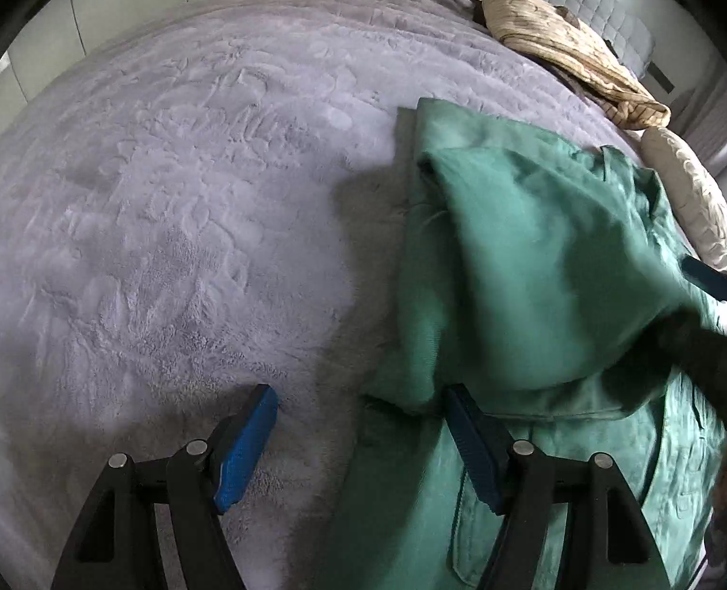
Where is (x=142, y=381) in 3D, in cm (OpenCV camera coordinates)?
(-9.8, 3.7, 9.9)

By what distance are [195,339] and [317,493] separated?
82 mm

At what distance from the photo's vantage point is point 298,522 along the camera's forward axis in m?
0.09

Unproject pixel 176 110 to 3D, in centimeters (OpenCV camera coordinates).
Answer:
(-14.5, -14.8, 16.2)

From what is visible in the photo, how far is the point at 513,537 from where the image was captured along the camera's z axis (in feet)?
0.13

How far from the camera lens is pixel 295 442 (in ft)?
0.34

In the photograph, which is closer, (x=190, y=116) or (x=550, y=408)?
(x=550, y=408)

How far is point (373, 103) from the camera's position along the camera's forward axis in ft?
0.60

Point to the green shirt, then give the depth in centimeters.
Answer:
[524, 281], 12.4 centimeters

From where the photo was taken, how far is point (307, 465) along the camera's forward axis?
10.0 cm

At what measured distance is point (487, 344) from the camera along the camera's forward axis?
0.373ft

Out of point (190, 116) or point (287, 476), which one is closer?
point (287, 476)

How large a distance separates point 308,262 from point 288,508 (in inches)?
4.17

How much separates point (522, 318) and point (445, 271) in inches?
1.61

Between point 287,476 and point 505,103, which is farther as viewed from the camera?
point 505,103

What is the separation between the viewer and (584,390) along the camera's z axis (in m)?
0.12

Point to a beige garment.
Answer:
[568, 57]

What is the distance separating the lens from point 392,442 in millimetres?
104

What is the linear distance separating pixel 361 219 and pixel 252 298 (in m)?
0.07

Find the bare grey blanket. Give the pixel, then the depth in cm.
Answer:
(166, 224), 12.7 cm
